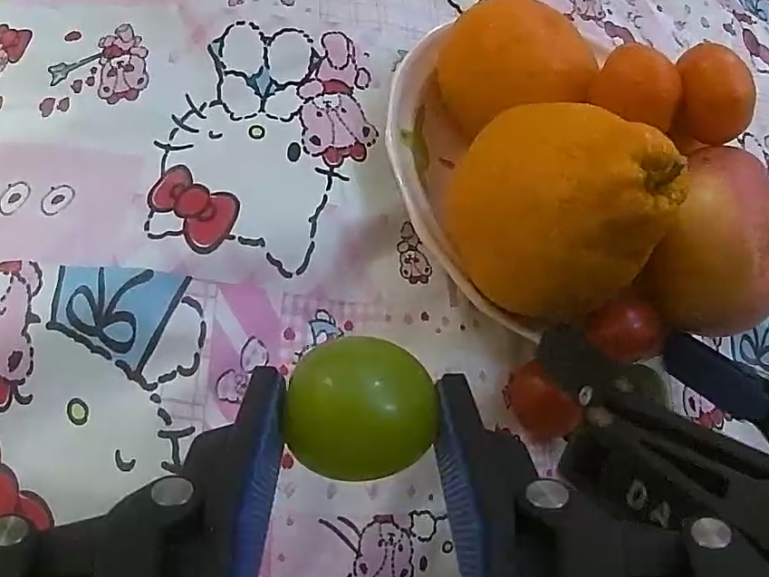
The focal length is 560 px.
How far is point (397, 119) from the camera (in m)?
0.243
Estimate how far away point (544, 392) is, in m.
0.206
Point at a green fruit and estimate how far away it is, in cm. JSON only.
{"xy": [360, 415], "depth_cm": 10.5}
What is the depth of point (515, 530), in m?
0.074
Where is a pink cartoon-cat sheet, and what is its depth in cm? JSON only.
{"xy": [149, 198], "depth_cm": 22.0}
